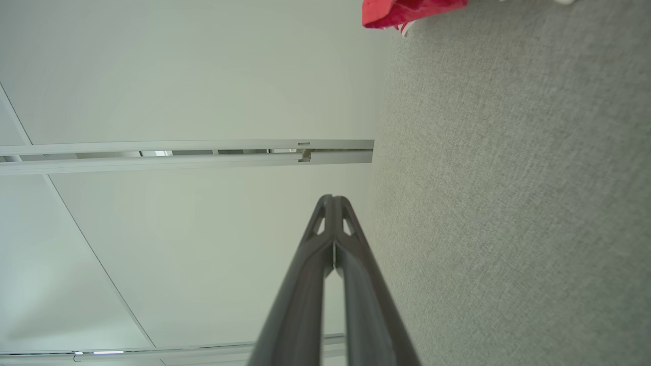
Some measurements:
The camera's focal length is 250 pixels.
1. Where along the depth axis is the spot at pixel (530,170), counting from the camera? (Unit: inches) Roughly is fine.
About 5 in
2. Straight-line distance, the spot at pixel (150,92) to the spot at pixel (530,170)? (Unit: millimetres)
About 727 mm
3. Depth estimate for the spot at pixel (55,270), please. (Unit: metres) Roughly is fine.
About 0.76 m
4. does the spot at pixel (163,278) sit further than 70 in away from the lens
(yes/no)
No
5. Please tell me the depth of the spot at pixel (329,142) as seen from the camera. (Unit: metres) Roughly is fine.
About 0.71 m
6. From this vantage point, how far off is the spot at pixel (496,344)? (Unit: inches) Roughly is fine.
About 6 in
